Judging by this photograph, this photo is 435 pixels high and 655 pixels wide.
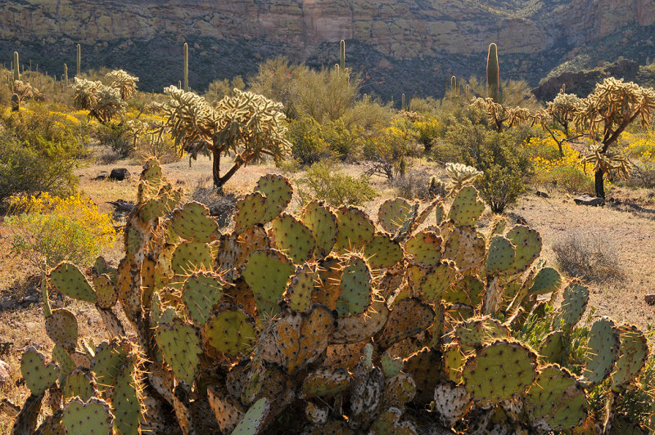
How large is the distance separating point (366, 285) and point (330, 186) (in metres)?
7.88

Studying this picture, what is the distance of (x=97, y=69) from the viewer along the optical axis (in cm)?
4675

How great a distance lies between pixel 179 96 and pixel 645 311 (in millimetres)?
8404

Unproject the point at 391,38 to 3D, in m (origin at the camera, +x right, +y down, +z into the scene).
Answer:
(9.21, -25.63, 67.56)

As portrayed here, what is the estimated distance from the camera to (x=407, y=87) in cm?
5869

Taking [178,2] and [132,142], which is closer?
[132,142]

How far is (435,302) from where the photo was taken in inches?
92.0

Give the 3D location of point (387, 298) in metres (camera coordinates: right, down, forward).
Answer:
(0.34, 0.45, 2.63)

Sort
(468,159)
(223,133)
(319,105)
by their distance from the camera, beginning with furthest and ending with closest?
1. (319,105)
2. (468,159)
3. (223,133)

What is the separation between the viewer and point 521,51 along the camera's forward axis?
69188mm

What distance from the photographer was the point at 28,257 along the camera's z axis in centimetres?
581

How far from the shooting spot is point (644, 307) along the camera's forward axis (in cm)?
550

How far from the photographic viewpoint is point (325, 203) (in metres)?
2.30

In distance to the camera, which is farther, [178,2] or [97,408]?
[178,2]

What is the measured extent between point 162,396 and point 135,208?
824 mm

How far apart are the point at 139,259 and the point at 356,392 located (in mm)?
1129

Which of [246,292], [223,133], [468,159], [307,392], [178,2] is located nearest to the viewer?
[307,392]

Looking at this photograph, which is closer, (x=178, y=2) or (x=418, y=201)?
(x=418, y=201)

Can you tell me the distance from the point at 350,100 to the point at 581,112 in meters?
12.9

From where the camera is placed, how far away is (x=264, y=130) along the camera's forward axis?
9.67 meters

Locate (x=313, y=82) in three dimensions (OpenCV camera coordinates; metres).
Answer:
(-0.66, -6.63, 23.08)

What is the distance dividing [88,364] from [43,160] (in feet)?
24.9

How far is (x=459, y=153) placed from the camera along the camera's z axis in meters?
12.2
